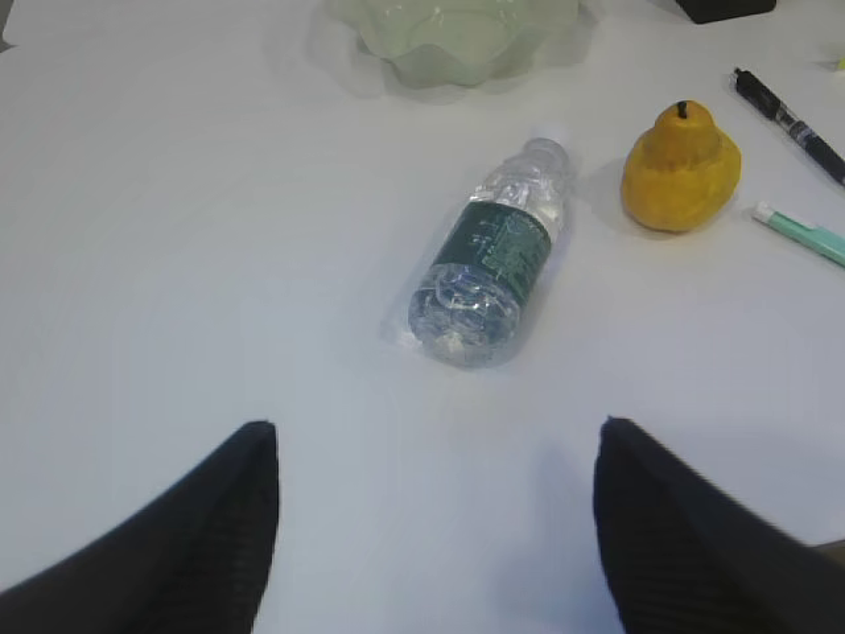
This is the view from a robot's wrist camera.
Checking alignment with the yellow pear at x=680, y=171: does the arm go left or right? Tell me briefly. To reach the yellow pear at x=680, y=171, the hand has to go right.
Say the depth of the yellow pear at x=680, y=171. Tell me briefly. The yellow pear at x=680, y=171 is at a depth of 386 mm.
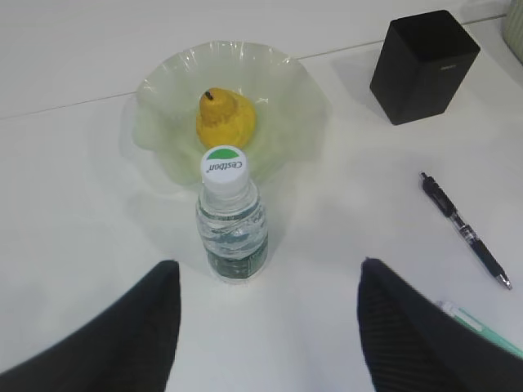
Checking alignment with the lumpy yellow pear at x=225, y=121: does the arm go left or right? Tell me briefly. To reach the lumpy yellow pear at x=225, y=121, the hand has to go left.
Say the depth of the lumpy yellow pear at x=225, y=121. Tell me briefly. The lumpy yellow pear at x=225, y=121 is at a depth of 432 mm.
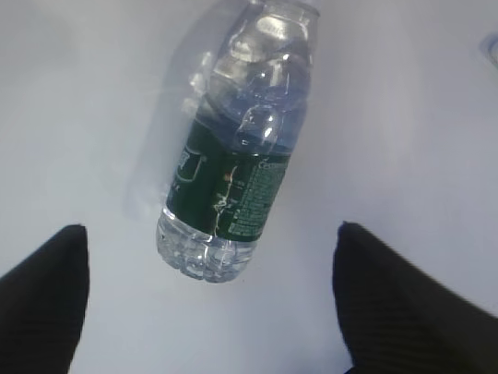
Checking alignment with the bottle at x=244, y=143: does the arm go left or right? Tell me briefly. To reach the bottle at x=244, y=143, the hand has to go right.
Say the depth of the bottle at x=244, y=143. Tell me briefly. The bottle at x=244, y=143 is at a depth of 237 mm.
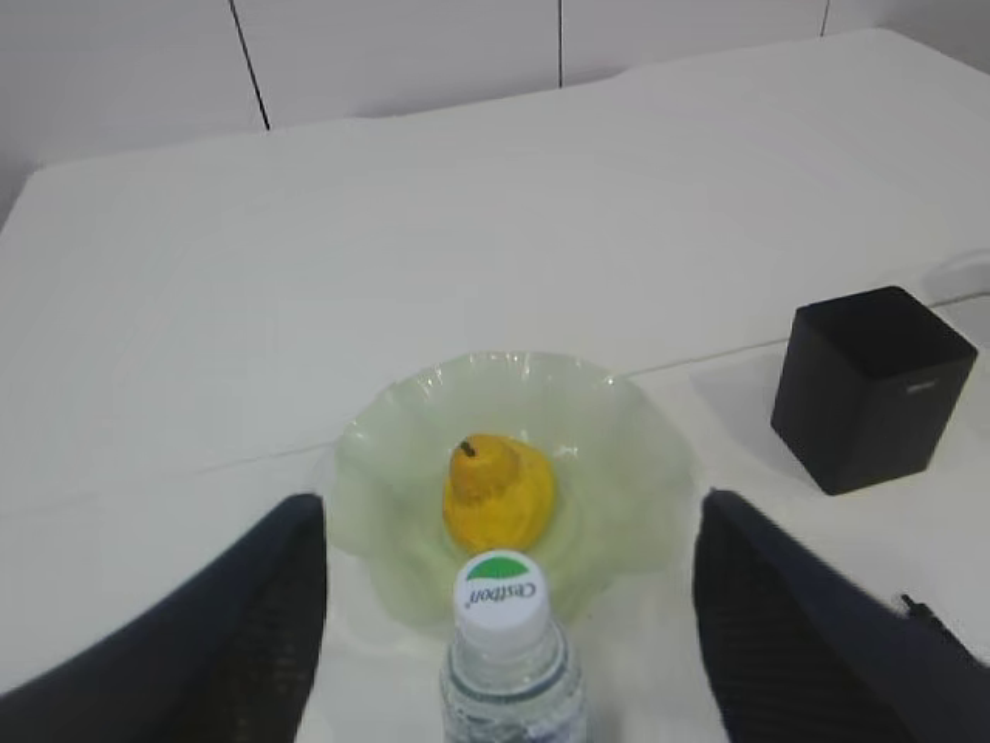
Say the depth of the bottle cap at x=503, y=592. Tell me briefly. The bottle cap at x=503, y=592 is at a depth of 253 mm.
